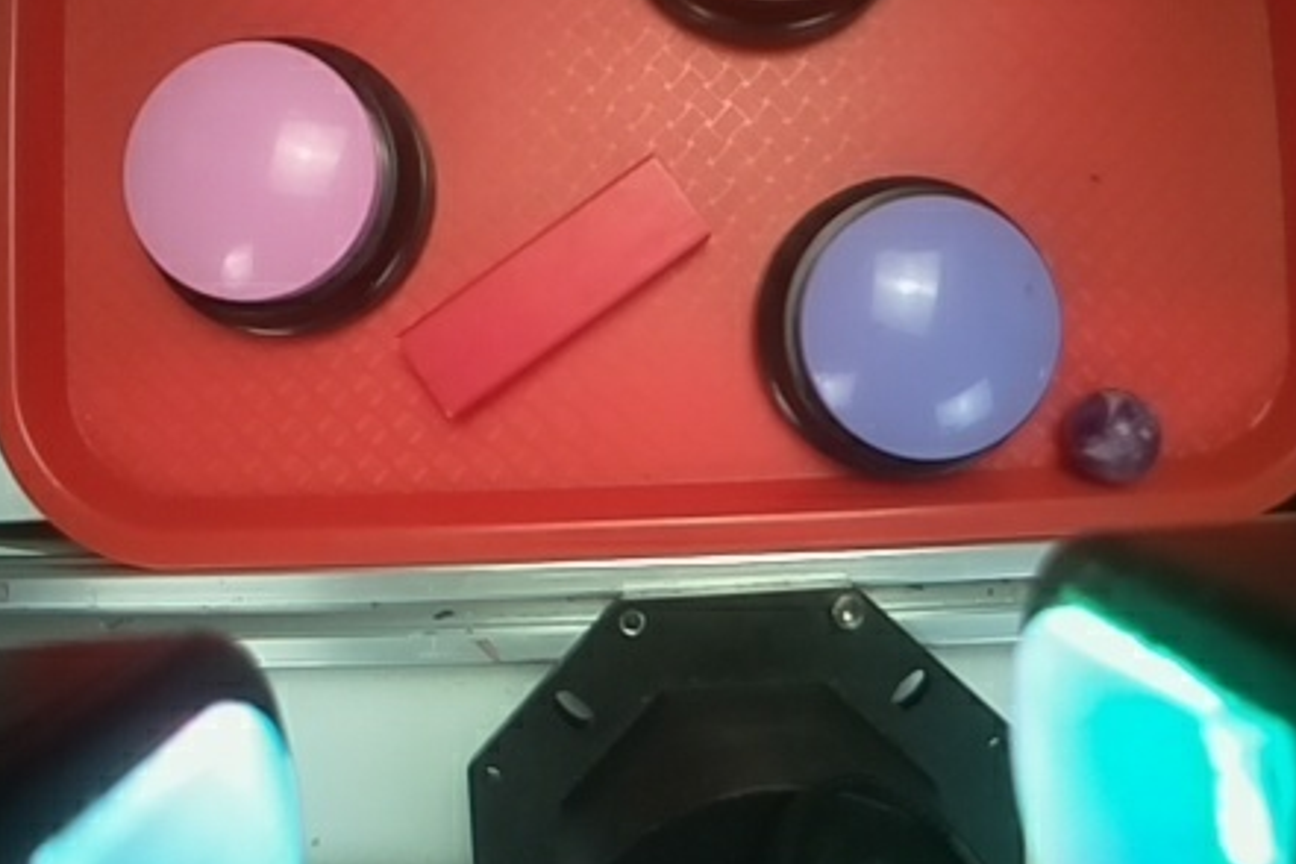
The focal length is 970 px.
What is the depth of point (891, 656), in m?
0.265
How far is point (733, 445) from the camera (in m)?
0.288
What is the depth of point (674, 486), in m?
0.287
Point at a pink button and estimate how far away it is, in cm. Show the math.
Position in the image: (257, 166)
Edge pixels: (160, 266), (345, 81)
Apparent size = sqrt((345 - 160)^2 + (266 - 81)^2) = 262 px
Actual size ≈ 7.0 cm
Depth = focal length * actual size / apparent size = 970 * 7.0 / 262 = 25.9 cm
